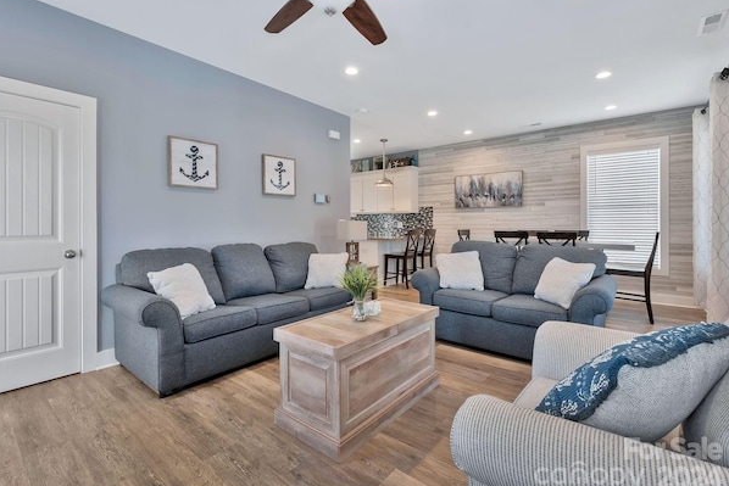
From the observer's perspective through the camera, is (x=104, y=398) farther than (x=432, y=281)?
No

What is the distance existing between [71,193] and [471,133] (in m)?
5.51

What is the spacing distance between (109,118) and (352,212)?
17.9ft

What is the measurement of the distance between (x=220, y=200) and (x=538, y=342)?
317cm

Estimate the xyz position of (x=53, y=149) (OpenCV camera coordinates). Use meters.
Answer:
(-2.27, -0.68, 2.61)

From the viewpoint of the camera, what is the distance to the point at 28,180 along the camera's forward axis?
2509 mm

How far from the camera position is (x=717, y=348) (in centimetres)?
93

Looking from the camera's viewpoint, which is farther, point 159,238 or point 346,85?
point 346,85

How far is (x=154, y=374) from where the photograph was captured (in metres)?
2.33

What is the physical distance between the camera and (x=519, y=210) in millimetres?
6213

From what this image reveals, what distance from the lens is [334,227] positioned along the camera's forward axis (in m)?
5.02

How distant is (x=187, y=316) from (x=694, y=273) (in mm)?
5851

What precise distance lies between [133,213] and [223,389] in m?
1.70

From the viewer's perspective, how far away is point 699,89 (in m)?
4.27

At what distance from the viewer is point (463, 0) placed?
257 cm

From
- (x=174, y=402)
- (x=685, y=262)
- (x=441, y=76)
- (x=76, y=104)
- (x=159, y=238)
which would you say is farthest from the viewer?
(x=685, y=262)

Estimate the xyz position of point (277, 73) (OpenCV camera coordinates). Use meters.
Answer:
(-0.90, -1.75, 3.76)

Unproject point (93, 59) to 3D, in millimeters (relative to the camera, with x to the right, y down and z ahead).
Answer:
(-2120, -1435, 2821)

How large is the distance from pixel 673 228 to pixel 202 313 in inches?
234

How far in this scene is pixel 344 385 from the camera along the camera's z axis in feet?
5.88

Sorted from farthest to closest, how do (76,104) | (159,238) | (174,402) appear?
(159,238) → (76,104) → (174,402)

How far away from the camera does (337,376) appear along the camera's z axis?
69.2 inches

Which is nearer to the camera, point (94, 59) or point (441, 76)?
point (94, 59)
